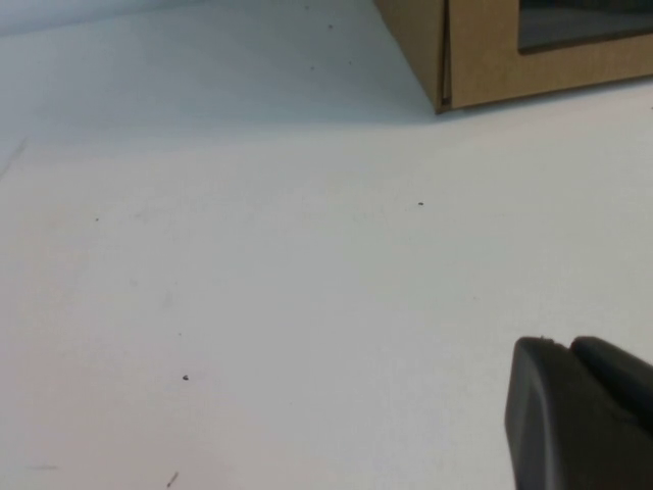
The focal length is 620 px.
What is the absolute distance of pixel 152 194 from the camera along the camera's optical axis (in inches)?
16.03

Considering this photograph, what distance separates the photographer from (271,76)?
1.722 ft

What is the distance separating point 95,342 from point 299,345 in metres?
0.104

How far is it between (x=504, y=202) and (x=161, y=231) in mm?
204

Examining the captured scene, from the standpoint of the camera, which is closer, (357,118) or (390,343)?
(390,343)

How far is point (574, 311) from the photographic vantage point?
292 mm

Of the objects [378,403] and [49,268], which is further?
[49,268]

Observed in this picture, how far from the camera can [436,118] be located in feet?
1.448

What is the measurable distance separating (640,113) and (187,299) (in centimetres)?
31.9

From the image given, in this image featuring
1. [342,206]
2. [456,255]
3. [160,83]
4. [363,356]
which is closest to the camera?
[363,356]

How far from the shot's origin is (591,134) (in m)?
0.403

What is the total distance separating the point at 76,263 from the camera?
0.361 metres

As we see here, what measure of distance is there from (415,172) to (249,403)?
0.193 m

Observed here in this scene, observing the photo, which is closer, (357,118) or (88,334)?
(88,334)

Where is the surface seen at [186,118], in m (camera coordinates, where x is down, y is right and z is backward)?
(-0.105, -0.104, -0.482)

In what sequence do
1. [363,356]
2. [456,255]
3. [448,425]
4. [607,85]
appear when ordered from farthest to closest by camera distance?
1. [607,85]
2. [456,255]
3. [363,356]
4. [448,425]

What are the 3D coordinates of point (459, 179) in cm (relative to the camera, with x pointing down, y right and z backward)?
(-4.6, 8.6, -38.3)

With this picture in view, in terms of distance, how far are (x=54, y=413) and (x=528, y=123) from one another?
0.338 metres

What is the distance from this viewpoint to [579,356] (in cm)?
10.7

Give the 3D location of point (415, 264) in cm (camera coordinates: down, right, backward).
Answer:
(0.6, 5.1, -32.9)

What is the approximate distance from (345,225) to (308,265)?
3.9 cm

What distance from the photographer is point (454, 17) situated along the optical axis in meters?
0.396

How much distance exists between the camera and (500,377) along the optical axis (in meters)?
0.269
